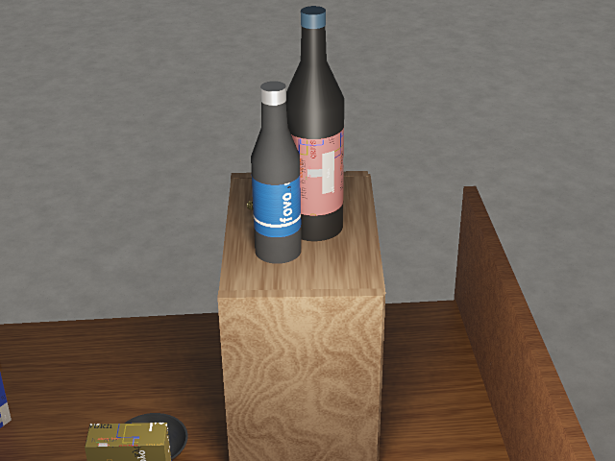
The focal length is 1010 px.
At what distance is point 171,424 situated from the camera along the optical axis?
1.440m

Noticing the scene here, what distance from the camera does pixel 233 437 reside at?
4.391 ft

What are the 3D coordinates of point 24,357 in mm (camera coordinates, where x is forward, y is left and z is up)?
(1597, 452, -203)

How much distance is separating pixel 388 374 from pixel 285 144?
0.508 meters

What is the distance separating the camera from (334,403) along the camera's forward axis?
1308mm

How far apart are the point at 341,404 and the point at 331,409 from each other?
0.016 metres

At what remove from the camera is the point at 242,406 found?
4.294 feet

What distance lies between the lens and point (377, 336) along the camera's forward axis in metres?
1.248

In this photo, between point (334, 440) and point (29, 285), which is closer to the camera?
point (334, 440)

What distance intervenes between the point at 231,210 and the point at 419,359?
1.368 ft

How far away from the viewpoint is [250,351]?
1.259 m

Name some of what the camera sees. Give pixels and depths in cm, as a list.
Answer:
- bottle (317, 132): 123.0 cm

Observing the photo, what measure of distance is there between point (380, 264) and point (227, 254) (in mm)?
196

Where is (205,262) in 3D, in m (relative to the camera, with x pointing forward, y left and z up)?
(2.960, 0.302, -0.095)

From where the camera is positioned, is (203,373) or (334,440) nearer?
(334,440)

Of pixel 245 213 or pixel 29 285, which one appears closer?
pixel 245 213

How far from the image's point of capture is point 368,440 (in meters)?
1.343

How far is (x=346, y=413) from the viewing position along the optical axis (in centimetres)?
131.7
